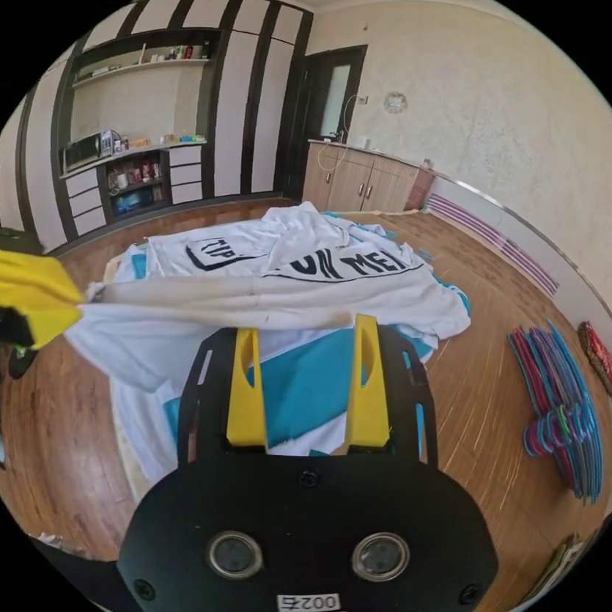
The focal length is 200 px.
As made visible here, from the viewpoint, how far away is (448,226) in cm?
161.4

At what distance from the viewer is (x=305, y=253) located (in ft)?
1.970

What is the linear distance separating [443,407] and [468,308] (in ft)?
1.267

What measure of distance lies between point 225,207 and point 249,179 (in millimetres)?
678

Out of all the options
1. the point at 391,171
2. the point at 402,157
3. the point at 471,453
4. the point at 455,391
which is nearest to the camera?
the point at 471,453

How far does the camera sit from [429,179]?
1652mm

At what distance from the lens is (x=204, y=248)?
1.766ft

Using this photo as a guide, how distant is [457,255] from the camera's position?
102.4 centimetres

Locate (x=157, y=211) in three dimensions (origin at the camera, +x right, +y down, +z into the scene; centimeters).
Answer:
(-223.7, -145.1, 244.6)

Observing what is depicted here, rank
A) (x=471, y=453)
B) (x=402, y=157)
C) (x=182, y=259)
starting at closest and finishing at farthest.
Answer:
(x=471, y=453) → (x=182, y=259) → (x=402, y=157)

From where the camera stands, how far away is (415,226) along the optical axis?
1.262 m

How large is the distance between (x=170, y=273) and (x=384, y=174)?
6.717 ft

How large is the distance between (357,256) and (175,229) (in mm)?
2566

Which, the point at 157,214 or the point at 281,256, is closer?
the point at 281,256

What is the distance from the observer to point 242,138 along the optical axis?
2541mm

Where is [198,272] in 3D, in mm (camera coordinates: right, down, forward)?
(-256, -82, 448)

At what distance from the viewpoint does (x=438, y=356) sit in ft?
1.308

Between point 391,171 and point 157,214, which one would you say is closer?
point 391,171

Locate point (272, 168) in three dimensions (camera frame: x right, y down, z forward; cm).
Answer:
(-60.4, -245.4, 320.6)

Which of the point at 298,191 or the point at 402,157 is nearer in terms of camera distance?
the point at 402,157

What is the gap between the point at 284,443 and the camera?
0.232m

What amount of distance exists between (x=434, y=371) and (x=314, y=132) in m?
3.677

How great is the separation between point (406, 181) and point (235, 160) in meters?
2.634
